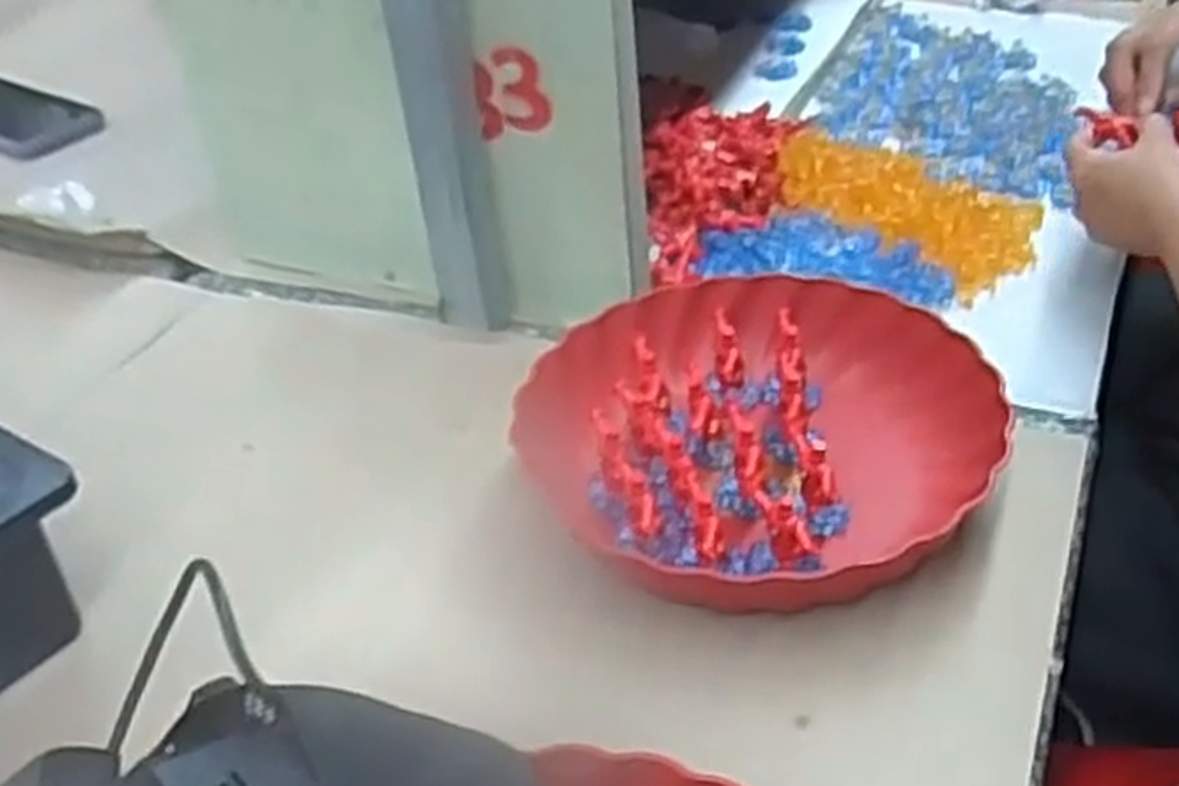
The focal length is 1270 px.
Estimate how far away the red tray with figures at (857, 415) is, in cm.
66.8
